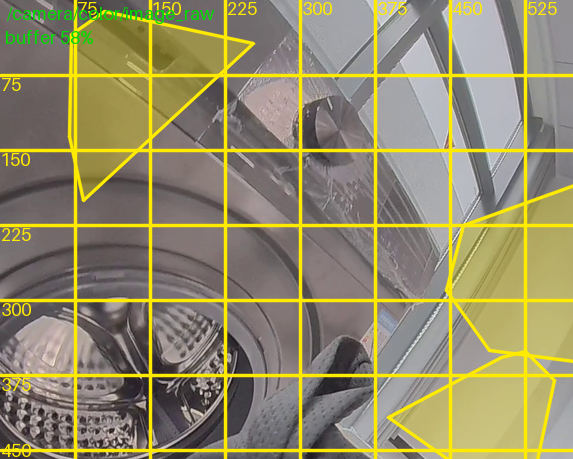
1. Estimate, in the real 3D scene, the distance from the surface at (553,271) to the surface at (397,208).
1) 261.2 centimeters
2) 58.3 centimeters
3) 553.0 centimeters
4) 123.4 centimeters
1
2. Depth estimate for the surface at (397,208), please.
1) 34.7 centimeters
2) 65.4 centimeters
1
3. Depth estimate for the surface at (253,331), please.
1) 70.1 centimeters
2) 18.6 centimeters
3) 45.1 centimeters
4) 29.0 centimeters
4
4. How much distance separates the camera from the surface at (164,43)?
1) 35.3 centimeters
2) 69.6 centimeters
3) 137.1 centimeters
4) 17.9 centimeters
4
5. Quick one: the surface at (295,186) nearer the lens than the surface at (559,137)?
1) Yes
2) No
1
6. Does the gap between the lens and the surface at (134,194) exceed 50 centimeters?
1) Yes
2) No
2
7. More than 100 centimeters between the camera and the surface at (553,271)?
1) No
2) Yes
2
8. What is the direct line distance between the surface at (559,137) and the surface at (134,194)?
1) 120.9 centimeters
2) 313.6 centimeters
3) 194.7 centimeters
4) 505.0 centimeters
2
